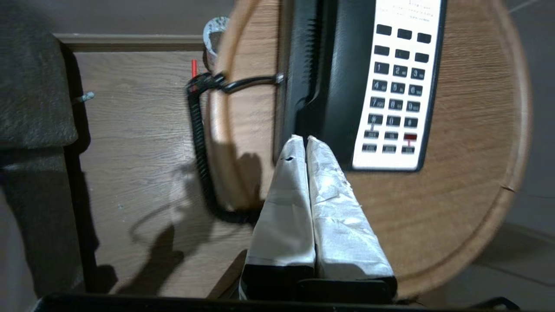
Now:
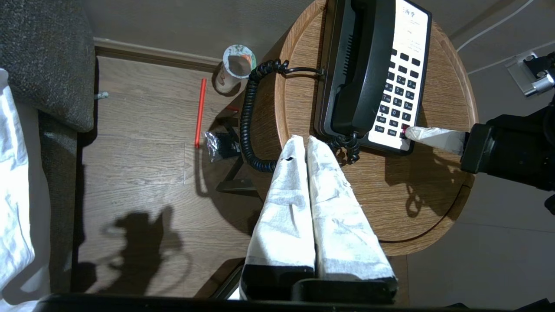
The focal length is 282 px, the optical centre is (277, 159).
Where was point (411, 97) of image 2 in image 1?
[417, 93]
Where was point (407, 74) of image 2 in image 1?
[411, 60]
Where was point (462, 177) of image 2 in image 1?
[501, 177]
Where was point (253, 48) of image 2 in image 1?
hidden
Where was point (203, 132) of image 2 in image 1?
hidden
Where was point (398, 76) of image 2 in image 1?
[395, 66]
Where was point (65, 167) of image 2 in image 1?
[47, 190]
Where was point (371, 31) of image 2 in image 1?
[335, 15]
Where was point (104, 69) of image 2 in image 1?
[84, 67]
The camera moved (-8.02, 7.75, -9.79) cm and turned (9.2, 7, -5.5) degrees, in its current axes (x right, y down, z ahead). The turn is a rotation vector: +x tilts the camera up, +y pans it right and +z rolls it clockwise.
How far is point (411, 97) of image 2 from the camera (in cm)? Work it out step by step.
Match in image 1: (417, 93)
Lens distortion: small
Corrected for the turn = (417, 93) rotated by (-9.2, -7, 5.5) degrees = (377, 153)
Parallax in y = 153 - 97 = 56 px
Pixels from centre = 153 - 159 = -6 px
Depth = (focal length · move down - pixels from centre · move ahead) / parallax = (282 · 7.75 - (-6) · (-9.79)) / 56 = (2185.5 - 58.74) / 56 = 2126.76 / 56 = 38.0 cm
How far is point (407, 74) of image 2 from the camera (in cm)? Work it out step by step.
Match in image 1: (411, 60)
Lens distortion: small
Corrected for the turn = (411, 60) rotated by (-9.2, -7, 5.5) degrees = (373, 122)
Parallax in y = 122 - 74 = 48 px
Pixels from centre = 122 - 159 = -37 px
Depth = (focal length · move down - pixels from centre · move ahead) / parallax = (282 · 7.75 - (-37) · (-9.79)) / 48 = (2185.5 - 362.23) / 48 = 1823.27 / 48 = 38.0 cm
